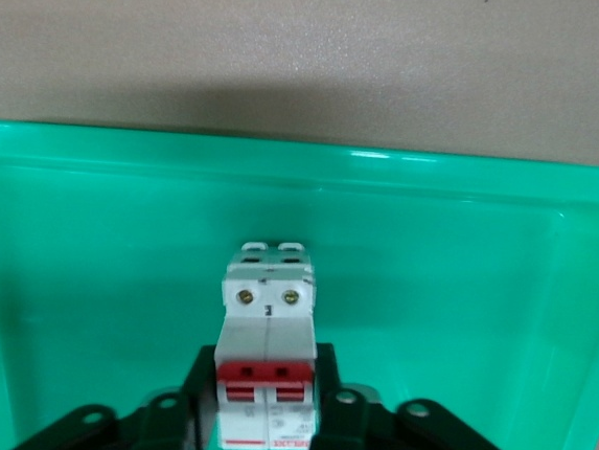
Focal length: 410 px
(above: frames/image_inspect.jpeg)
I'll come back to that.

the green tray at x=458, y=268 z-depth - 20.4 cm
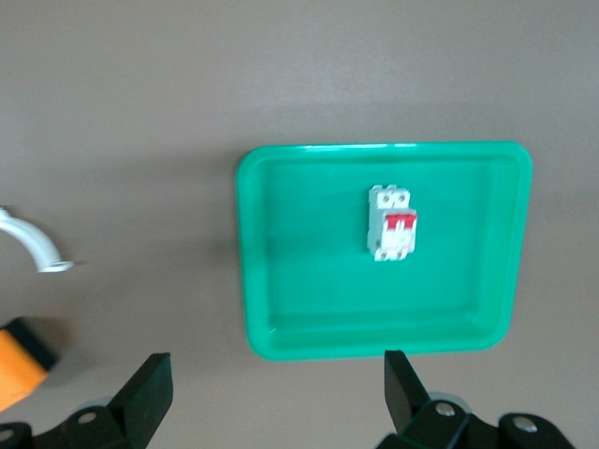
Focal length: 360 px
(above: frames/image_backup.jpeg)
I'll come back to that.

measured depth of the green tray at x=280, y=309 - 46.9 cm
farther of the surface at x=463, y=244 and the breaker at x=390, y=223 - the surface at x=463, y=244
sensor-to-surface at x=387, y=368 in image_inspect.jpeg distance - 22.3 cm
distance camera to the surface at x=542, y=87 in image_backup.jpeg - 41.2 cm
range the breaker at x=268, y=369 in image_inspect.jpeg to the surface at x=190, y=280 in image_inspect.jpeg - 8.2 cm
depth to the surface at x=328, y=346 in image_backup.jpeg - 46.2 cm
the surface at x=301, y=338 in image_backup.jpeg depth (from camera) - 46.7 cm
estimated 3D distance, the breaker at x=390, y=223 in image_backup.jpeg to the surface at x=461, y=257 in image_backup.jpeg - 14.9 cm
